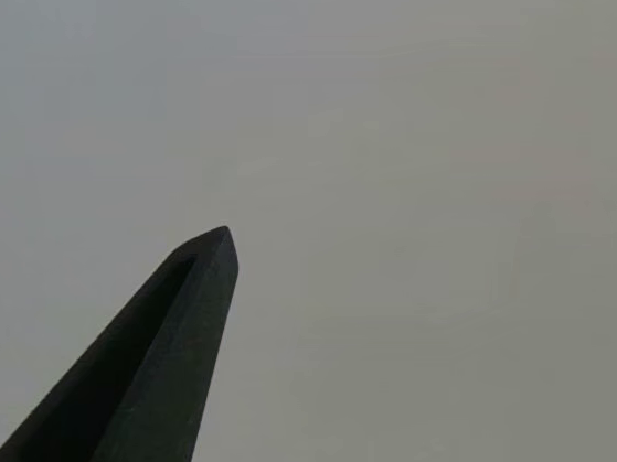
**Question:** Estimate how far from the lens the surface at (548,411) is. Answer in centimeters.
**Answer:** 20.7 cm.

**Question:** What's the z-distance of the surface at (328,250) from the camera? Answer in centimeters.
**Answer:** 28.2 cm.

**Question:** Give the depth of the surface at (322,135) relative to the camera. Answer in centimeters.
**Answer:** 35.1 cm.

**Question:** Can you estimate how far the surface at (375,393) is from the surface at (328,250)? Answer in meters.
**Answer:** 0.074 m.

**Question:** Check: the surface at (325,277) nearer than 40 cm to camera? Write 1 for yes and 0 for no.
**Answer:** 1

